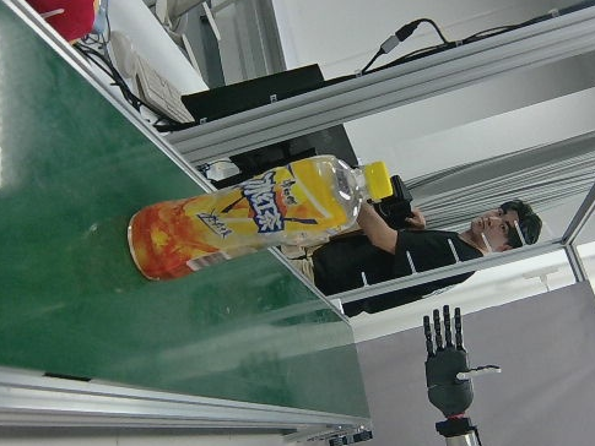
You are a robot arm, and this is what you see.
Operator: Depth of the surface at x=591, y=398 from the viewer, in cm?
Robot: 151.8 cm
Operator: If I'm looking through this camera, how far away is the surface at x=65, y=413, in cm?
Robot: 34.5 cm
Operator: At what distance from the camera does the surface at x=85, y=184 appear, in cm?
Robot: 42.4 cm
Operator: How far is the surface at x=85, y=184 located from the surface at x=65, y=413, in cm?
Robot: 16.3 cm
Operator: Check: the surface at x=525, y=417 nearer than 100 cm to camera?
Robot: No
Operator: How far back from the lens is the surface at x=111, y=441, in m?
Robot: 0.678 m
